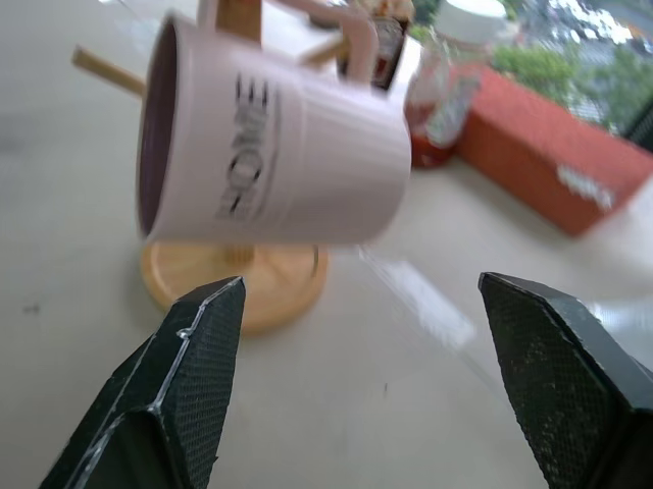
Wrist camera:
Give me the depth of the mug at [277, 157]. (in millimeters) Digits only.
144
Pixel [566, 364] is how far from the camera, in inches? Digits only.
2.6
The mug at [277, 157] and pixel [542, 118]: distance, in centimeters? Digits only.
36.3
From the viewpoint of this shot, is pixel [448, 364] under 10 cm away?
No
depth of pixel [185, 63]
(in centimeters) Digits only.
12.7
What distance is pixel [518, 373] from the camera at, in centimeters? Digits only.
8.3
